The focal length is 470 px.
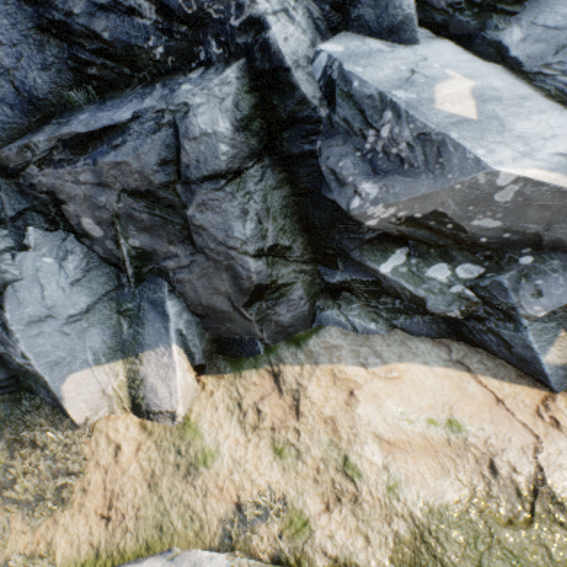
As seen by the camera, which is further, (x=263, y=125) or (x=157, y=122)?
(x=263, y=125)

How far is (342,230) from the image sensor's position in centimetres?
790

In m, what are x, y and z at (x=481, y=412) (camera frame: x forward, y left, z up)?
(7.76, -3.00, -1.90)

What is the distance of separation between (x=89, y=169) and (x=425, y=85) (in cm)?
510

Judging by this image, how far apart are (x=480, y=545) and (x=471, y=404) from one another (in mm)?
1901

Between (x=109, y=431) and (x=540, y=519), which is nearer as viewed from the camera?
(x=540, y=519)

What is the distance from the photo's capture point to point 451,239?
7.80 meters

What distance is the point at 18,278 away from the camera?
296 inches

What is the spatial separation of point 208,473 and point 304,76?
605 centimetres

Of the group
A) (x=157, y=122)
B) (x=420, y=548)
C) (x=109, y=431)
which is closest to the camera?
(x=157, y=122)

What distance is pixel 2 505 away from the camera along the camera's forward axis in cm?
749

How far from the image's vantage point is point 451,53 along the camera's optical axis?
7.25 m

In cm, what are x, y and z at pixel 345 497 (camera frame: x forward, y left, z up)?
(707, -82, -295)

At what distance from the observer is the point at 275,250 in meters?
7.61

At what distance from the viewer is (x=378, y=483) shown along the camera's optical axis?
714cm

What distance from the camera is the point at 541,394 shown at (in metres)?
8.11

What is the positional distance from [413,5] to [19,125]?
21.6ft

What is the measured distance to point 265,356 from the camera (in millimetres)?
8262

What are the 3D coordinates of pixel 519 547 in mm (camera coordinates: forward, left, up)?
(6745, -2979, -3314)

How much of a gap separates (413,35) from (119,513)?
858cm

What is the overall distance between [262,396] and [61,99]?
19.4 ft

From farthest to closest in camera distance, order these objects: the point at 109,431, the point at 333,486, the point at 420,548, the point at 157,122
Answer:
the point at 109,431 → the point at 333,486 → the point at 420,548 → the point at 157,122
